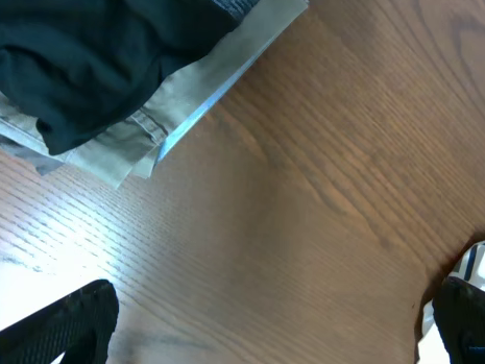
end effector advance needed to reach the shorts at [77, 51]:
0.140 m
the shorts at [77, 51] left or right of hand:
Left
